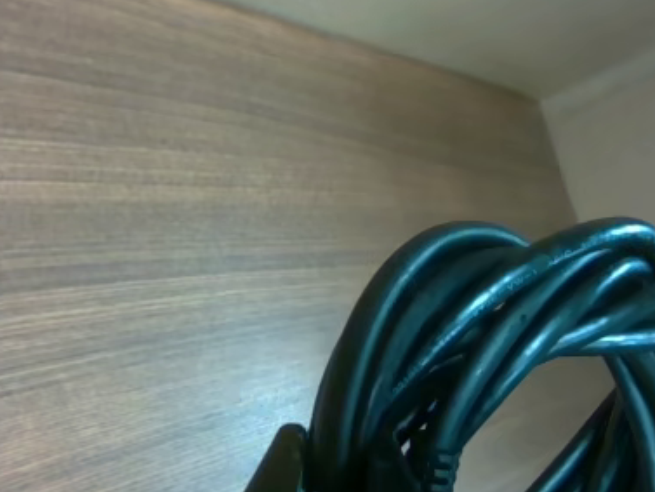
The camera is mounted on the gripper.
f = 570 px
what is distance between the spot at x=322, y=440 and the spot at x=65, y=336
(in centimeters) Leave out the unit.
27.4
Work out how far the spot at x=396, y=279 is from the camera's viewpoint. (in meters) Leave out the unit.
0.104
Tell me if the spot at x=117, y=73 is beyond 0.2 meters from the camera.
Yes.
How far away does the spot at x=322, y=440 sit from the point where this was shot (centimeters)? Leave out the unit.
8.7
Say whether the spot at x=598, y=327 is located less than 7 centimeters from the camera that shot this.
No.
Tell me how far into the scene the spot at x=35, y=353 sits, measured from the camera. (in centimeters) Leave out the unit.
30.5
